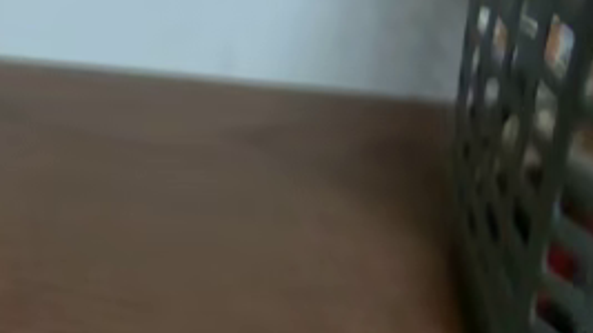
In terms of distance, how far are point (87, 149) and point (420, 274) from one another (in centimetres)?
23.6

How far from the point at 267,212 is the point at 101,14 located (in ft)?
0.852

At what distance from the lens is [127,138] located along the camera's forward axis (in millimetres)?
512

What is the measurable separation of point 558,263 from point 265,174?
0.809 ft

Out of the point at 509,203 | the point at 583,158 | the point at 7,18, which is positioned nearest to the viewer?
the point at 583,158

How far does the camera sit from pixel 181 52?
0.614m

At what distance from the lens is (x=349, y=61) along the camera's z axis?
618 millimetres

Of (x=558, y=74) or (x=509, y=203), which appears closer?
(x=558, y=74)

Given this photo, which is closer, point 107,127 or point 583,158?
point 583,158

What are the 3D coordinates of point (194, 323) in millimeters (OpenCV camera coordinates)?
(-51, 78, 356)

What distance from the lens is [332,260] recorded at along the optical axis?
16.46 inches

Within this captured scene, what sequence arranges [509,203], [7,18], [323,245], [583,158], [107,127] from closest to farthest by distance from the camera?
[583,158]
[509,203]
[323,245]
[107,127]
[7,18]

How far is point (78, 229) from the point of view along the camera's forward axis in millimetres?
409

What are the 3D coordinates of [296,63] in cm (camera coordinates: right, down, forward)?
(-0.3, -8.6, 61.9)

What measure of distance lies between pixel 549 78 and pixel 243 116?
1.083 ft

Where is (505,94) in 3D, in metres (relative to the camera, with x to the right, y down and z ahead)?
(0.083, -0.029, 0.318)

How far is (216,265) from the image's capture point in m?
0.398

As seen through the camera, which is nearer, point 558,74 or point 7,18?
point 558,74

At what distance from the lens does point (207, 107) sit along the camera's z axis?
0.572m

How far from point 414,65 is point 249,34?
0.136m

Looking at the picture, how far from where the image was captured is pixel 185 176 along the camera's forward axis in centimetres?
47.5

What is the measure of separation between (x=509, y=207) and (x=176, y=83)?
1.201 feet

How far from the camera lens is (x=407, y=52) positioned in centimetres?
61.3
